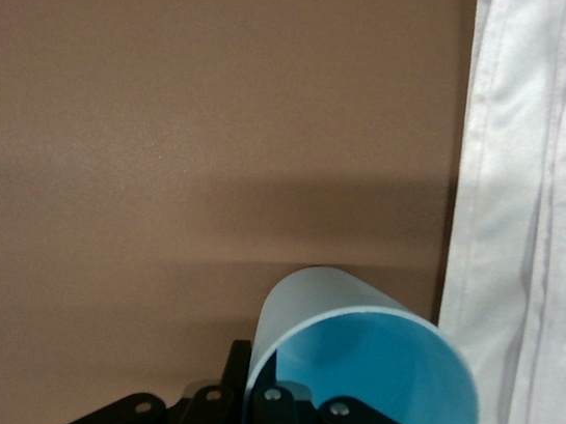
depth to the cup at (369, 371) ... 193 millimetres
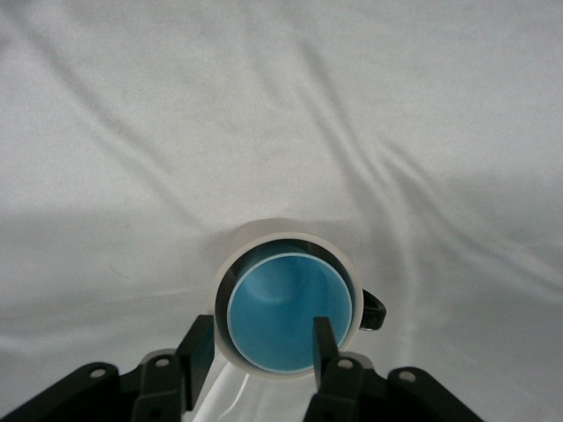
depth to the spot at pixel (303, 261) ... 264 millimetres
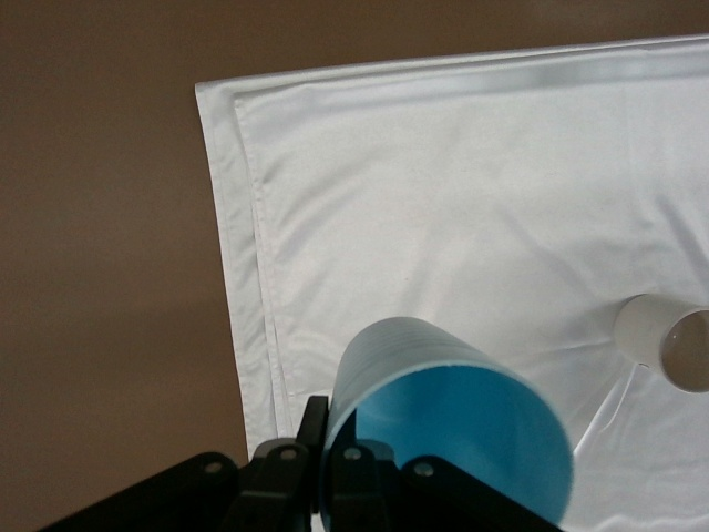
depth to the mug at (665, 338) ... 438 millimetres
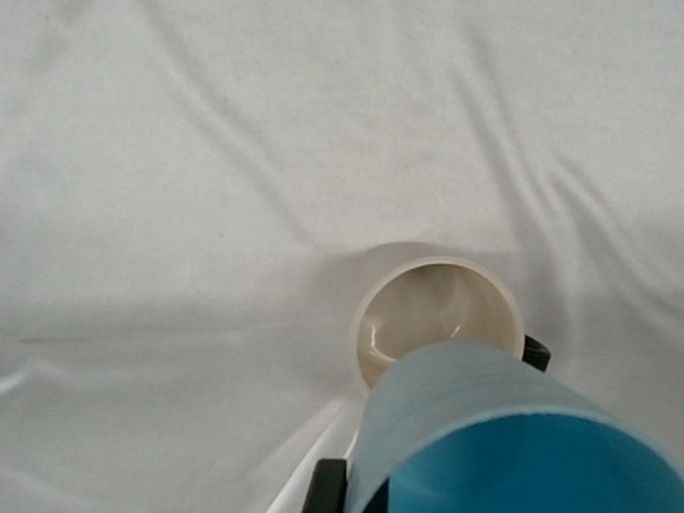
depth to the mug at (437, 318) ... 423 millimetres
